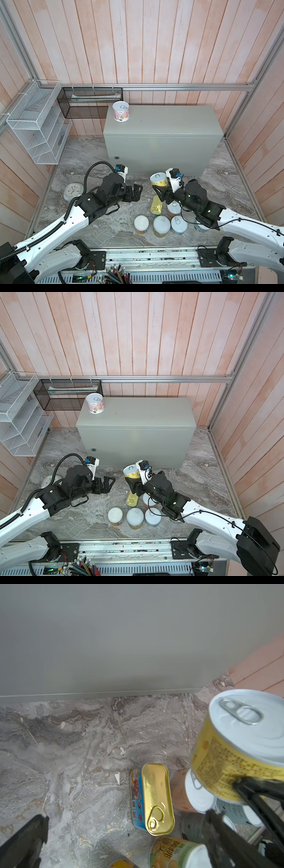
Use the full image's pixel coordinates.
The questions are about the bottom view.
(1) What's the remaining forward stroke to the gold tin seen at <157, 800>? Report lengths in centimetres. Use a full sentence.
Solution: The gold tin seen at <157, 800> lies ahead of the gripper tips, along the gripper axis, by 12.0 centimetres.
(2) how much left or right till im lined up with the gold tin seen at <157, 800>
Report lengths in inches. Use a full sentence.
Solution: Taken left-right from the claw, the gold tin seen at <157, 800> is located 2.3 inches right.
